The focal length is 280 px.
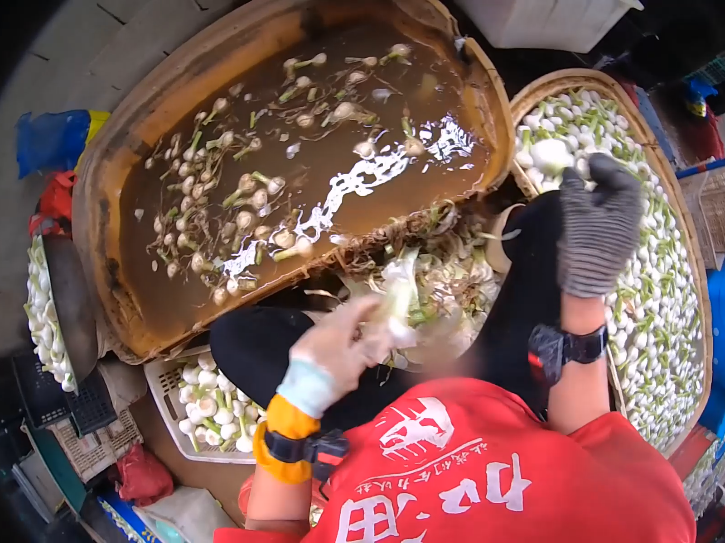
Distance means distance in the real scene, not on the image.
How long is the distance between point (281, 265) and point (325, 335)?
0.36m

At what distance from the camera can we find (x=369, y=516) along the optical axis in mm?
159

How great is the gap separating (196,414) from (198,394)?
0.233 ft

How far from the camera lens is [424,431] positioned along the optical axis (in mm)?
264

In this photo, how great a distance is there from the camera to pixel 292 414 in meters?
0.25

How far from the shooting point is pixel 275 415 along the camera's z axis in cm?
25.7

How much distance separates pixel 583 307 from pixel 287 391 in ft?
0.99

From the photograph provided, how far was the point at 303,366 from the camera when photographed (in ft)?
0.90

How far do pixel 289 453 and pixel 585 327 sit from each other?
1.072 ft

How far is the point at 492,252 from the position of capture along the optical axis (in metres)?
0.61

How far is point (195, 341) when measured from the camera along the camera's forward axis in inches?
23.47

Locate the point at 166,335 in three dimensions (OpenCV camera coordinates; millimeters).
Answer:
(-582, 177, 659)

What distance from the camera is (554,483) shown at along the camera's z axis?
0.14 metres

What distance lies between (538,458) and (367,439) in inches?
7.42

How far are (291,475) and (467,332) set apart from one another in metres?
0.45

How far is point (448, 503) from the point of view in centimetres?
15.5

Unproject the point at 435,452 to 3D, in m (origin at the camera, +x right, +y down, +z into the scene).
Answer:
(0.070, 0.178, 0.227)

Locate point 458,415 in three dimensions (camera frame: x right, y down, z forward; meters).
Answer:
(0.104, 0.158, 0.266)
